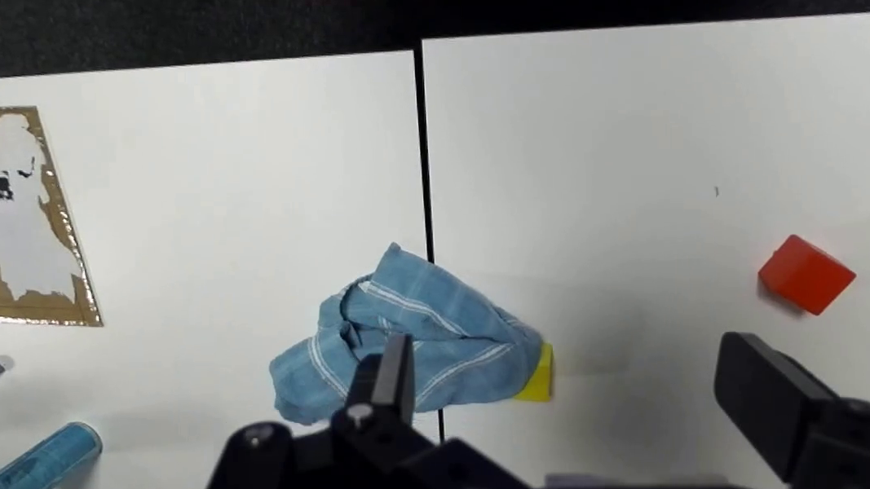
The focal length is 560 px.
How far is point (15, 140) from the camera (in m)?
0.69
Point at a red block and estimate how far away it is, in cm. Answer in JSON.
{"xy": [807, 275], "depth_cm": 51.0}
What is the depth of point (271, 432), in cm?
11.1
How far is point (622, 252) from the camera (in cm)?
58.6
